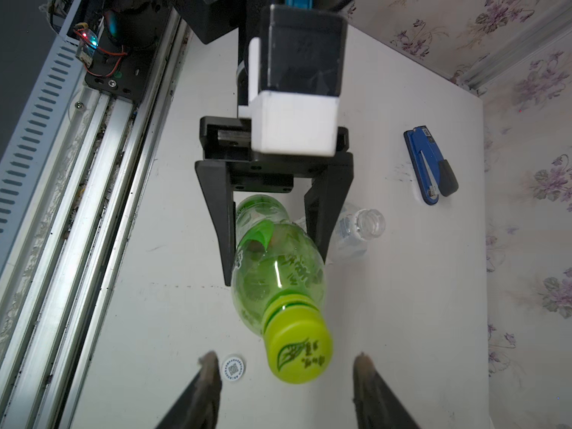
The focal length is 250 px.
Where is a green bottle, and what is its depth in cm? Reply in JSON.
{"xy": [277, 284], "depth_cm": 12.9}
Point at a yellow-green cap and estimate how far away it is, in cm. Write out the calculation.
Pixel: (297, 338)
Opposite edges: (265, 344), (328, 332)
Apparent size = sqrt((328 - 265)^2 + (344 - 332)^2) = 64 px
True size ≈ 2.6 cm
Depth = focal length * true size / apparent size = 250 * 2.6 / 64 = 10.2 cm
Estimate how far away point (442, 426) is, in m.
0.463
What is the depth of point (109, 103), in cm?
37.0
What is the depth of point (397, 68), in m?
0.584
